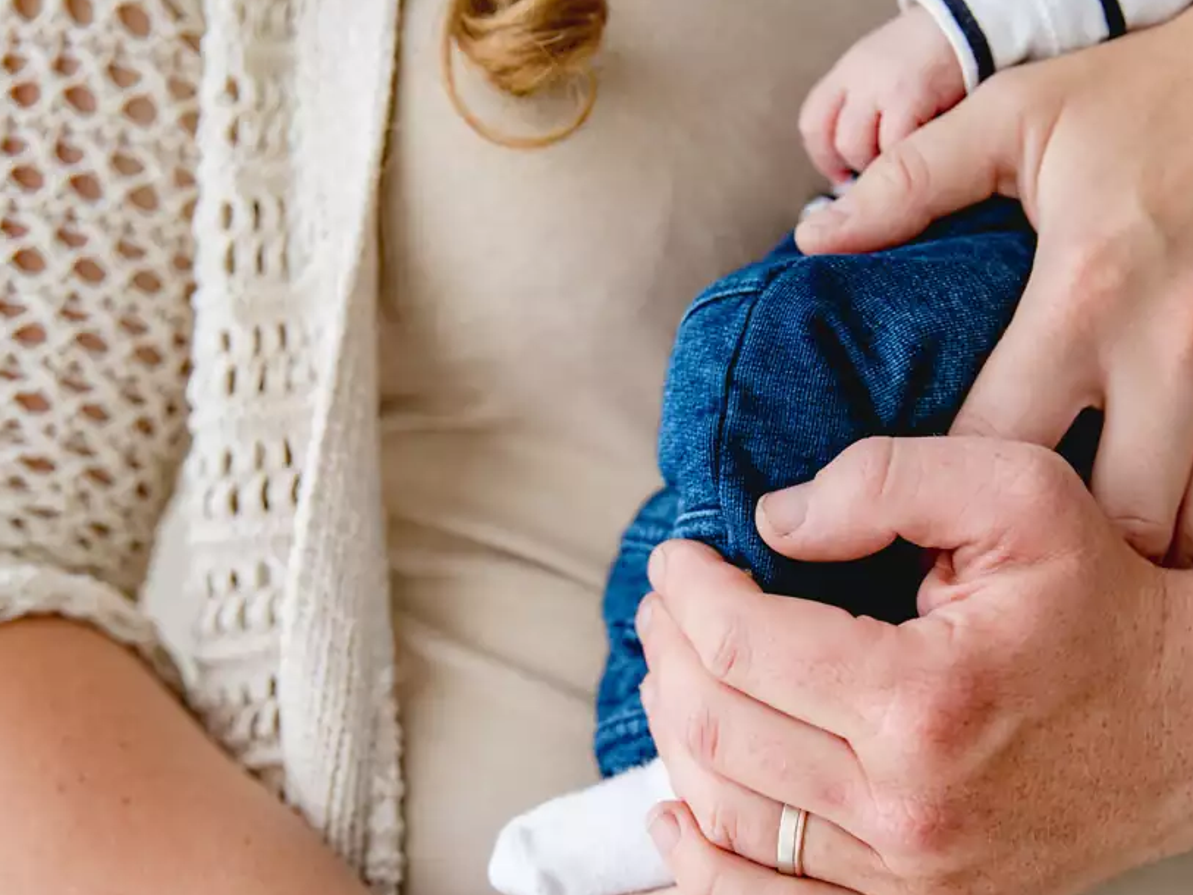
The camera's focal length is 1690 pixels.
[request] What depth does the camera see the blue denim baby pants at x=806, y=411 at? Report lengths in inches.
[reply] Looks like 19.1 in.
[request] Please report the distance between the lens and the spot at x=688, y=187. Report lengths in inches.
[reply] The depth is 22.6 in.
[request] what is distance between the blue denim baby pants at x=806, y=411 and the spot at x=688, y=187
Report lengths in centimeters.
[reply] I get 13.0 cm.
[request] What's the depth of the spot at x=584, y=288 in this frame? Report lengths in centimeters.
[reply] Its depth is about 56.8 cm.
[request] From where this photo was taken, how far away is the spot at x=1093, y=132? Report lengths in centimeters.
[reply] Depth: 50.9 cm.
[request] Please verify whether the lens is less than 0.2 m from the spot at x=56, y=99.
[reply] no
